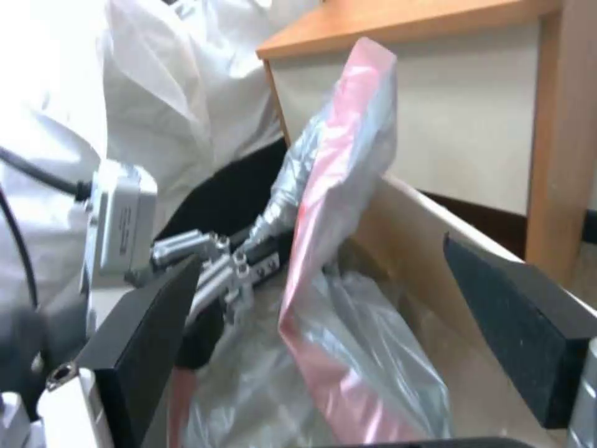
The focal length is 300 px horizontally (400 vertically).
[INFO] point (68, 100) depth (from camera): 32.0cm
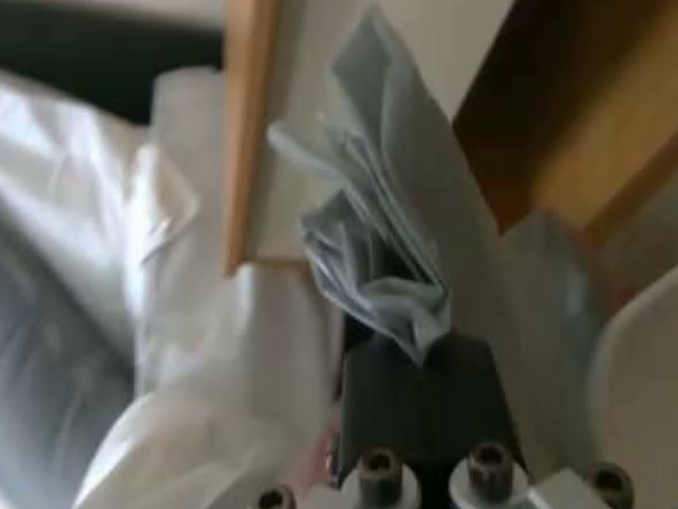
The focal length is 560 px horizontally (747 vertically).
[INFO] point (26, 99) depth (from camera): 68.9cm
